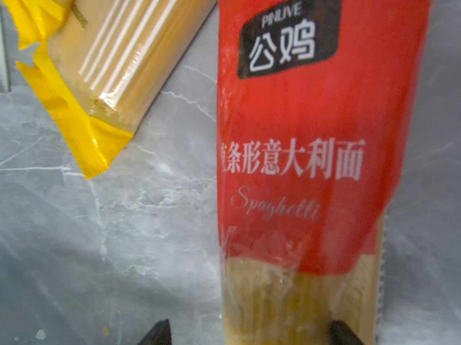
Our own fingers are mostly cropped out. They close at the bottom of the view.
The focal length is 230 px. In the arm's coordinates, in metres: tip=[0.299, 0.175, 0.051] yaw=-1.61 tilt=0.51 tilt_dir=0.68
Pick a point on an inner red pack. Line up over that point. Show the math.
Inner red pack: at (314, 142)
Spot straight below the gripper: (245, 332)
Gap right in the image ≈ 0.025 m
Gap up in the image ≈ 0.069 m
Image right, in the arm's axes = (cos(yaw), sin(yaw)) = (cos(-1.61), sin(-1.61)) = (-0.039, -0.999)
Image up, in the arm's axes = (-sin(yaw), cos(yaw)) = (0.999, -0.039)
Move = gap right * image right + gap up * image up = 0.025 * (-0.039, -0.999) + 0.069 * (0.999, -0.039) = (0.068, -0.028) m
Target = tip + move = (0.299, 0.175) + (0.068, -0.028) = (0.367, 0.147) m
Distance to move = sqrt(0.068^2 + (-0.028)^2) = 0.074 m
Lined up to begin with (within 0.02 m)? 0.074 >= 0.02, so no
